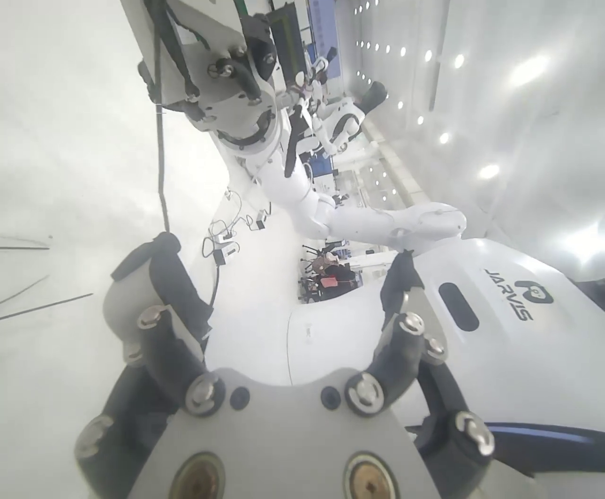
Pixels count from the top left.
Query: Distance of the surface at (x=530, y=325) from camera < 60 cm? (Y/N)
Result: Y
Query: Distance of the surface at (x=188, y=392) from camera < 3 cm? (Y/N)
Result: N
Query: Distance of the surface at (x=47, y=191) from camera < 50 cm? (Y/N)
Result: Y
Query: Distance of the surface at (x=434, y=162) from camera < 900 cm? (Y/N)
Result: Y
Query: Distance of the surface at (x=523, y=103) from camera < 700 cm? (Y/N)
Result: Y
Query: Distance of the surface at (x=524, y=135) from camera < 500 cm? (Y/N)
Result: Y
